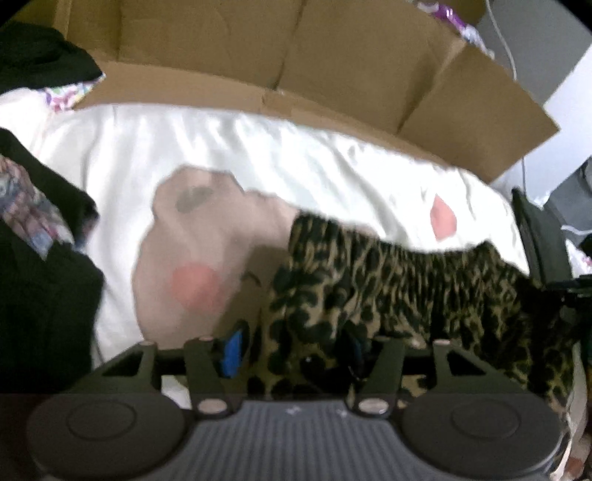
Q: From where the camera is, is the surface at (367,148) the more distant one compared to the surface at (401,240)? Yes or no?
A: Yes
Q: In terms of distance from the camera, does the surface at (213,145) exceed the surface at (404,91)? Yes or no?
A: No
Q: In this picture, how far from the camera is the surface at (491,80) in mm? A rough figure will do.
A: 252
